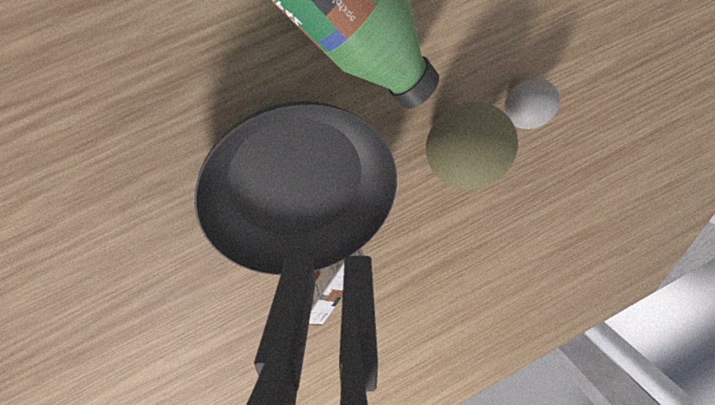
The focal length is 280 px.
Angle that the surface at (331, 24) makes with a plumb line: 53°
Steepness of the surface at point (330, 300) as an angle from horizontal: 0°
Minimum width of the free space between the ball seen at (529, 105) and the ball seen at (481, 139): 0.018 m
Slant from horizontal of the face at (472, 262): 0°
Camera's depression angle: 49°
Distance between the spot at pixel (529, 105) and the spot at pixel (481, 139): 0.070 m
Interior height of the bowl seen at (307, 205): 0.030 m
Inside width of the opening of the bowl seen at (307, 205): 0.136 m
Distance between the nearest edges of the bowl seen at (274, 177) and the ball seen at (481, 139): 0.031 m
